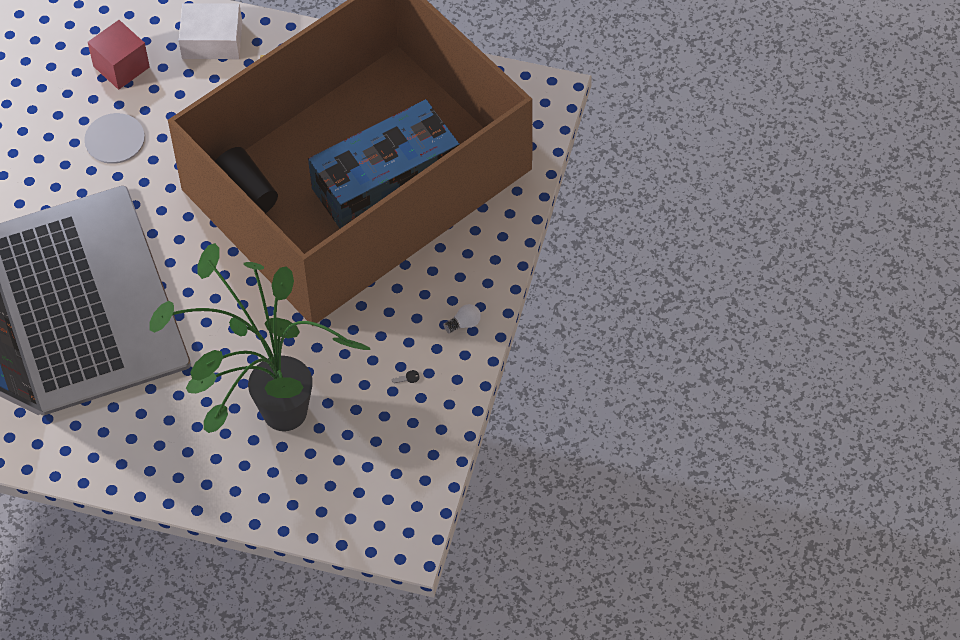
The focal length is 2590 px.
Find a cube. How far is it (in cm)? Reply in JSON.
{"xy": [118, 54], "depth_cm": 373.4}
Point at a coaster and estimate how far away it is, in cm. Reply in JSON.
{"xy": [114, 138], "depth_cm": 372.5}
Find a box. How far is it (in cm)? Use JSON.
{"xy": [210, 31], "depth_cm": 377.0}
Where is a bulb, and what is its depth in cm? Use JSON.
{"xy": [463, 318], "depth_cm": 353.3}
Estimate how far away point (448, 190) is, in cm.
356.1
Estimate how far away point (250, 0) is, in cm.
467.2
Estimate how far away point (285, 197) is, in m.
3.67
